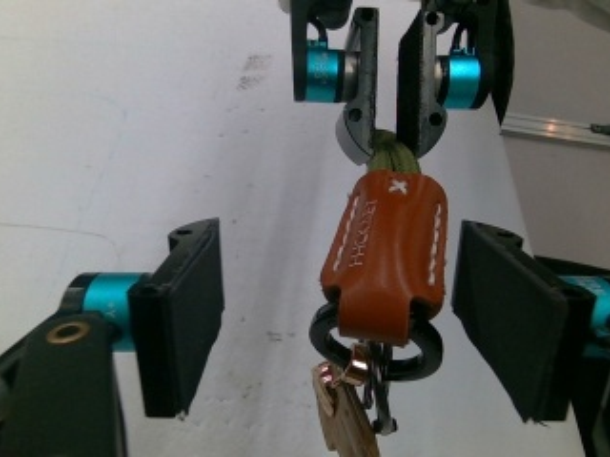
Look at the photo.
viewer distance to the orange leather sleeve @ (386, 258): 8 cm
the orange leather sleeve @ (386, 258) to the point at (84, 360) dist: 6 cm
the point at (155, 408) z-depth: 8 cm
farther target (the point at (2, 50), the point at (559, 355)): the point at (2, 50)
